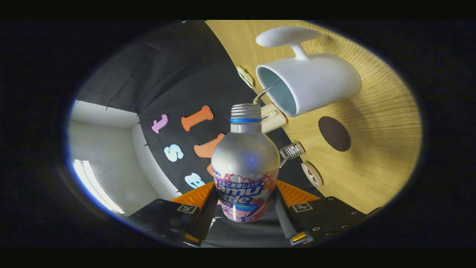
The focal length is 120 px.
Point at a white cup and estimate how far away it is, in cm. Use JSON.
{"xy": [318, 79], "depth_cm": 8.0}
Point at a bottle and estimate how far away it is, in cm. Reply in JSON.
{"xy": [245, 156], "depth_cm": 9.4}
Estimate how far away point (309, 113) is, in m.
0.260
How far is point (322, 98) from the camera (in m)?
0.089
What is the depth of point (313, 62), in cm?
8.1
